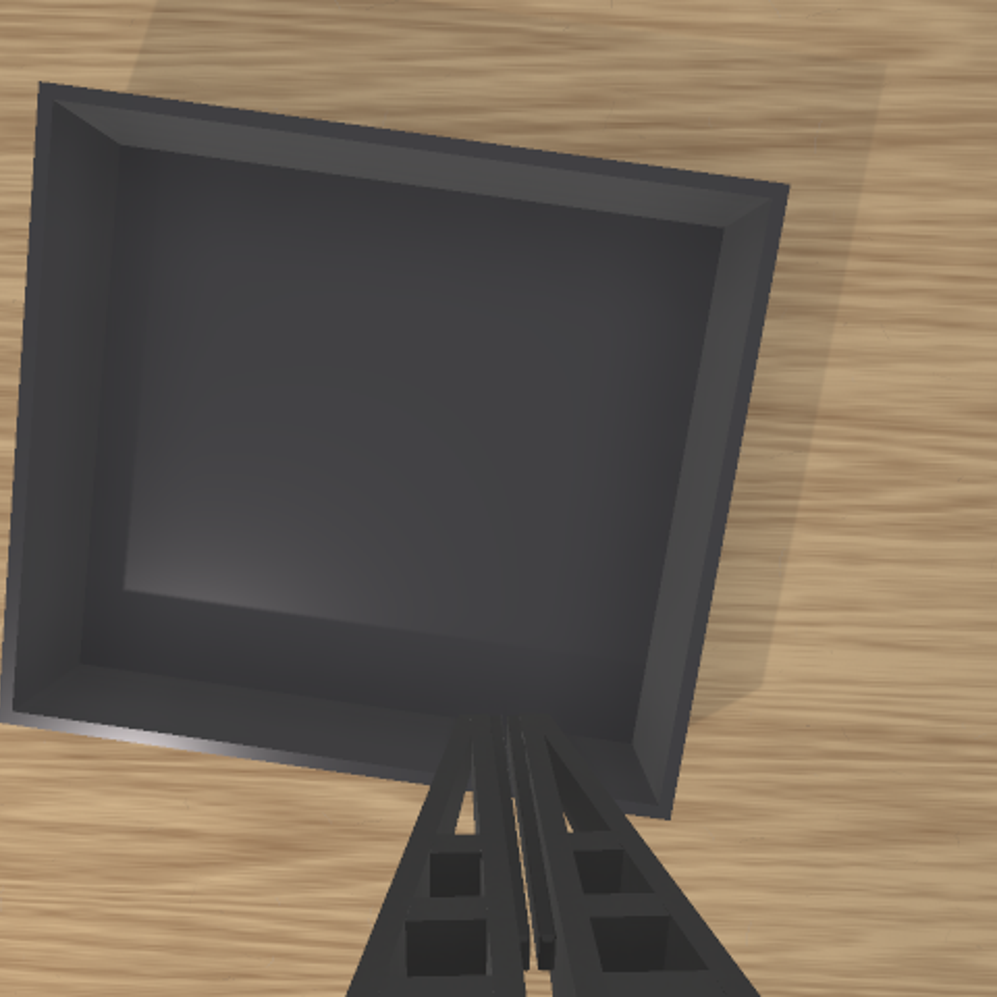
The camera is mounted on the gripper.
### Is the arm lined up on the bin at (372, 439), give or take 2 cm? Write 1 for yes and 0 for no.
0

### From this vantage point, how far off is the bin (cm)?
31.2 cm

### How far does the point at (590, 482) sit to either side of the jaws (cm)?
4.9 cm right

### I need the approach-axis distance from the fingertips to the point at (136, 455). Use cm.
20.1 cm

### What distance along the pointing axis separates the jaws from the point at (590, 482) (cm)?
19.0 cm

